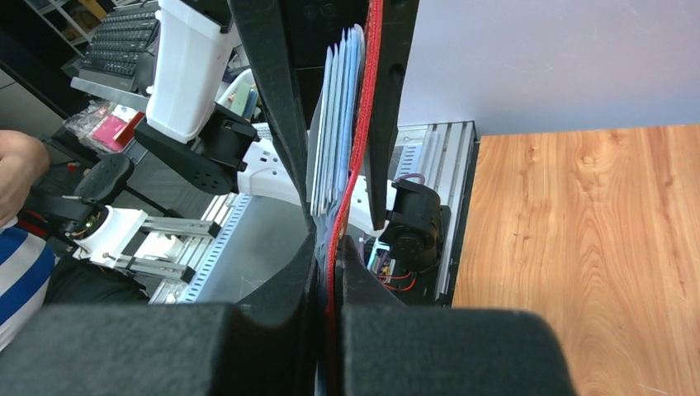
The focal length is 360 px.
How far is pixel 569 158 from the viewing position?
1.838 feet

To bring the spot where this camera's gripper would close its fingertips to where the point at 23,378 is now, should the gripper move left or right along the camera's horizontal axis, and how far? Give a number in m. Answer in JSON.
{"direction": "left", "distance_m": 0.021}

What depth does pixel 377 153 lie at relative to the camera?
183 millimetres

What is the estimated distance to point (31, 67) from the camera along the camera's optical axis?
10.130 ft

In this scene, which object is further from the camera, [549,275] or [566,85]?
[566,85]

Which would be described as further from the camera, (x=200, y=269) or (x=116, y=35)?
(x=200, y=269)

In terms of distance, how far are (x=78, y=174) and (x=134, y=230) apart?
2.97 meters

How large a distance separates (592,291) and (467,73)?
1.276 ft

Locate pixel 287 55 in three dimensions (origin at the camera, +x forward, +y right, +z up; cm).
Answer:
(16.1, -2.7, 6.4)

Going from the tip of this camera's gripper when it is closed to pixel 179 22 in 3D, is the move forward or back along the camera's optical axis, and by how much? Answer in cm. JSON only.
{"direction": "forward", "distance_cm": 12.9}

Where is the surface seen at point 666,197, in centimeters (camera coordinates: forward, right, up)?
(46.6, 42.5, -0.2)

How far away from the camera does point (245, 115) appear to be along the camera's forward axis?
0.91 m

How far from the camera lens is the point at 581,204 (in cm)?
50.7

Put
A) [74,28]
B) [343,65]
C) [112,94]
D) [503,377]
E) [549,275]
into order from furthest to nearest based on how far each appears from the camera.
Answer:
[74,28]
[112,94]
[549,275]
[343,65]
[503,377]

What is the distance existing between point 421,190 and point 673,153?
374 mm

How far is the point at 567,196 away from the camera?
52.3cm

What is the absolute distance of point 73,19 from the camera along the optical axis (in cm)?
346.1

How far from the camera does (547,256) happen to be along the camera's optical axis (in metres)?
0.48

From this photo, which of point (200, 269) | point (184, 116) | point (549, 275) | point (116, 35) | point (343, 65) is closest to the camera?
point (343, 65)

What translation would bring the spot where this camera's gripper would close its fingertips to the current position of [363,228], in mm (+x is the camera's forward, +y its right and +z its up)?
(311, 28, -22)

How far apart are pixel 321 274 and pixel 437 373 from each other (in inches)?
3.02

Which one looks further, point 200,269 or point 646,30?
point 200,269

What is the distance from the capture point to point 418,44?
60.1cm

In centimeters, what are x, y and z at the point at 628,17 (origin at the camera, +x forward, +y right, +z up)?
(47.1, 37.8, 23.9)

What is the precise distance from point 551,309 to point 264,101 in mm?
439

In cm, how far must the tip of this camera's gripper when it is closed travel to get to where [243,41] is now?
9.8

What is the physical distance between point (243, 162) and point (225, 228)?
1.303ft
